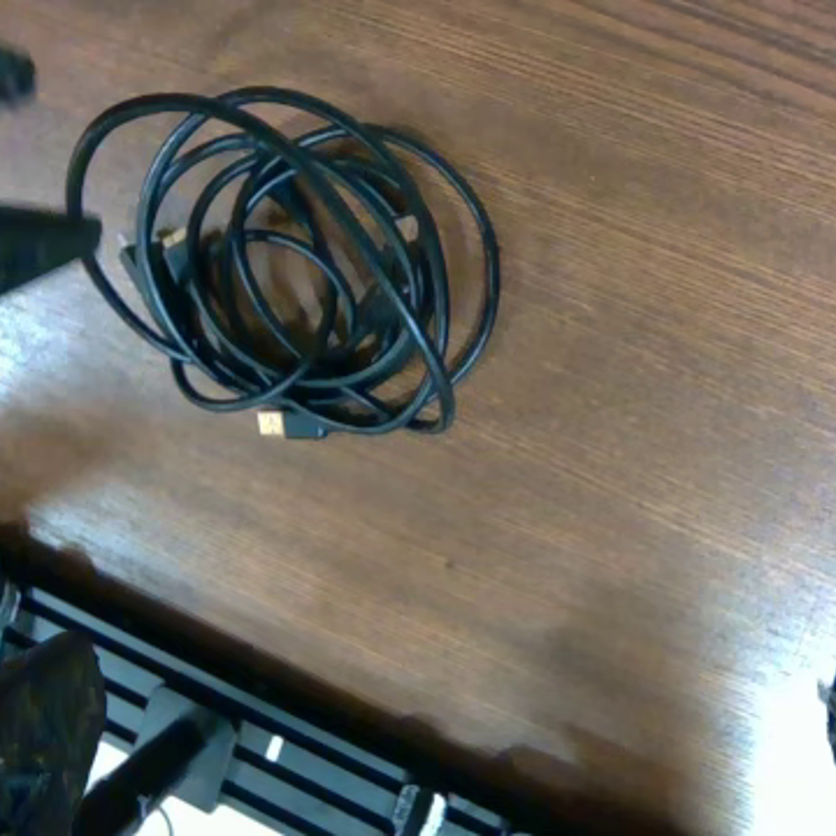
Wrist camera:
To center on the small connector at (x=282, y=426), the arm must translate left.
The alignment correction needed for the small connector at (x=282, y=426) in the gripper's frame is 0.09 metres to the left and 0.08 metres down.
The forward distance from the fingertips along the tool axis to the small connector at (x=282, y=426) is 0.24 metres.
